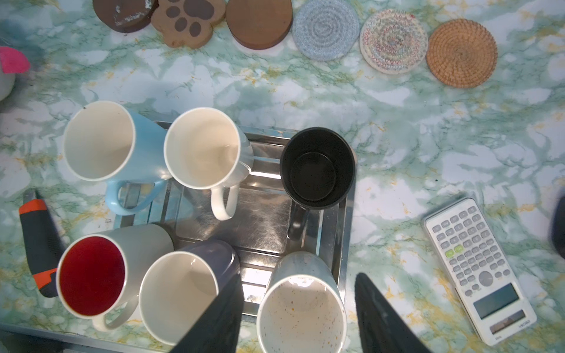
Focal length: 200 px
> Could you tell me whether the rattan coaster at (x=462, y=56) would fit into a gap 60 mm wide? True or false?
false
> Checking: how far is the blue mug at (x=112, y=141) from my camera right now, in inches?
10.1 in
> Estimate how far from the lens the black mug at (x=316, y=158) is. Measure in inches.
12.0 in
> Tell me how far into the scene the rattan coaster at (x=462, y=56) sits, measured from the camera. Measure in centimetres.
31.7 cm
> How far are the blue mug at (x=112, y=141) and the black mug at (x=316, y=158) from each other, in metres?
0.276 m
